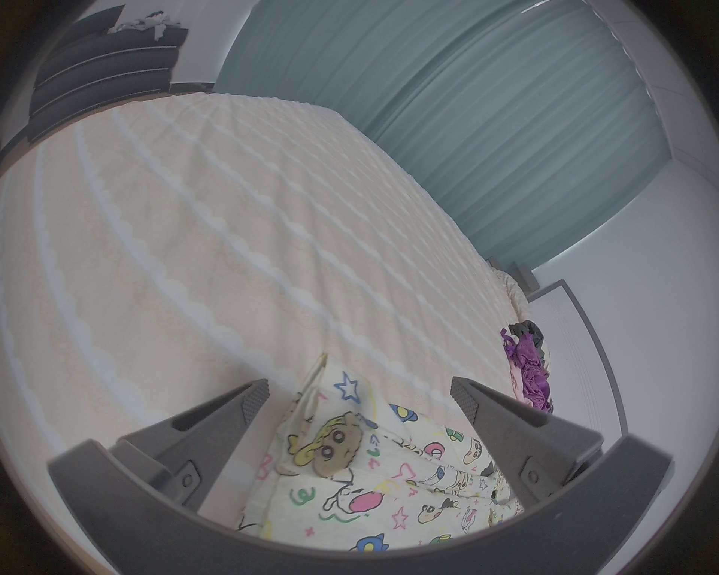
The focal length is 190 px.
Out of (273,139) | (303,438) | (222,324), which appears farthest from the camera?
(273,139)

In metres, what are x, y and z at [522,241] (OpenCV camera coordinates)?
(1.423, -0.397, 1.348)

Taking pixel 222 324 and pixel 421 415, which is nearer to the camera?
pixel 222 324

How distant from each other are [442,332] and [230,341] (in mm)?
328

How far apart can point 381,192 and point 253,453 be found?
577 mm

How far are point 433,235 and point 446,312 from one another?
0.318m

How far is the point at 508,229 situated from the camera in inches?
50.15

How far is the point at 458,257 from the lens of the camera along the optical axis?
69.5 cm

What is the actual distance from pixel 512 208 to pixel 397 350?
1.586 m

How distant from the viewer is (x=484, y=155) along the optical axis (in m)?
1.006

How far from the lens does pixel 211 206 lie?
0.169 metres

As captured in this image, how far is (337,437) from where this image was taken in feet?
0.361

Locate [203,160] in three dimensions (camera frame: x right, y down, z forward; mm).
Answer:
(-209, -171, 187)

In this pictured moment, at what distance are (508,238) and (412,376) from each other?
5.660 feet

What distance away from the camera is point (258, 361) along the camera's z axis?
136mm

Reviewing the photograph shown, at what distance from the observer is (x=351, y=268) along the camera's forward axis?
0.262 m

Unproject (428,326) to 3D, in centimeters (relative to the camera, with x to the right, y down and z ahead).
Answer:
(11.6, 6.6, 31.1)

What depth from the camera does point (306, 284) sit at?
0.668 ft

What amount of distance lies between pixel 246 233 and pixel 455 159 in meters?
1.433

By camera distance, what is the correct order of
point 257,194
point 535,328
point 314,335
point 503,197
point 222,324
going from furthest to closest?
point 503,197, point 535,328, point 257,194, point 314,335, point 222,324

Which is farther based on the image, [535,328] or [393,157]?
[393,157]

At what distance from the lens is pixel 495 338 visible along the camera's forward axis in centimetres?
53.4
